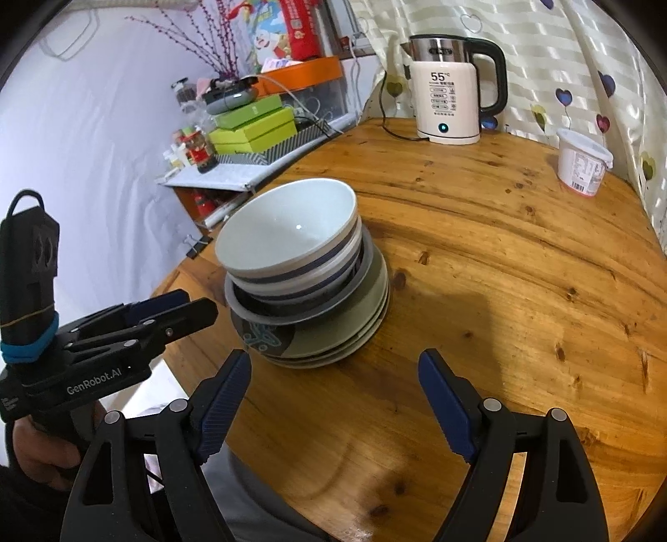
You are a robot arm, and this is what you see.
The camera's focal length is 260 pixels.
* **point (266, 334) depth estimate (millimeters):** 204
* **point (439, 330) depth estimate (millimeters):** 201
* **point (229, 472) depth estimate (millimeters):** 158
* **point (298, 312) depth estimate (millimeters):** 172
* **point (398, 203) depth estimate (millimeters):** 324
